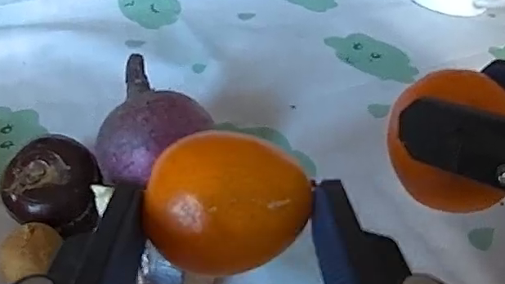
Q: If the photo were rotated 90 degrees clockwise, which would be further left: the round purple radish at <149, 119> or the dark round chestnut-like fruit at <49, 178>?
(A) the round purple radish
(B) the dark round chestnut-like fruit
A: B
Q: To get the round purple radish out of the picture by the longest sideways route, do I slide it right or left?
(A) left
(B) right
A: B
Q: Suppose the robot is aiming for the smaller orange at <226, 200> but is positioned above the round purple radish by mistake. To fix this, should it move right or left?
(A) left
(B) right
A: B
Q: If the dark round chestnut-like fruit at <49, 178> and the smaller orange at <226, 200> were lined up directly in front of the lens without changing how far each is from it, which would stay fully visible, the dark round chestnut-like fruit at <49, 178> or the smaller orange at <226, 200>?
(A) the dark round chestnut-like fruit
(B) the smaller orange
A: B
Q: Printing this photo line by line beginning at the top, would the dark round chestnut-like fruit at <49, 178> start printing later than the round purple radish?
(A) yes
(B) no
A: A
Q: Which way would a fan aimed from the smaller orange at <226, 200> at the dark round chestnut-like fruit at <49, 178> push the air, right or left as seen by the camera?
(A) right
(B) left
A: B
